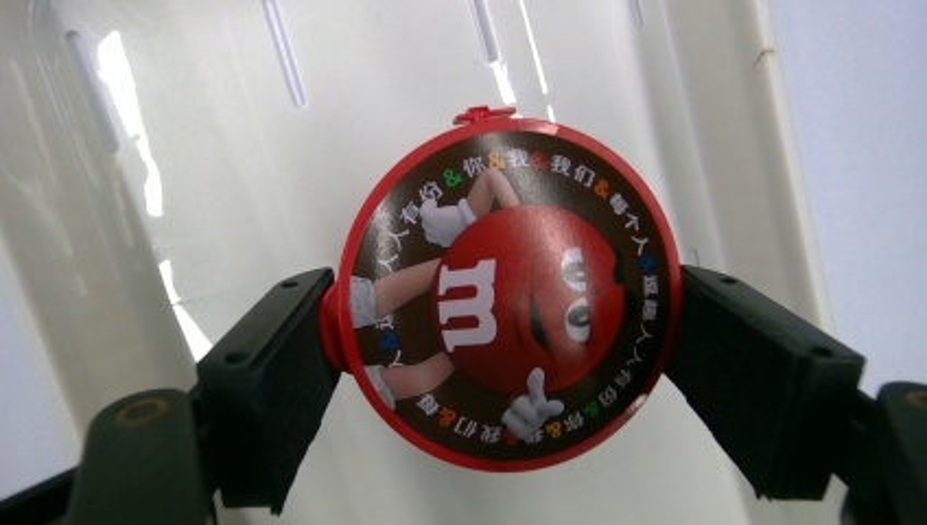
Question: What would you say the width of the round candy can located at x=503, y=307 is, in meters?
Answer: 0.057 meters

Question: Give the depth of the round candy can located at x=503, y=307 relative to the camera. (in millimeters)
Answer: 78 millimeters

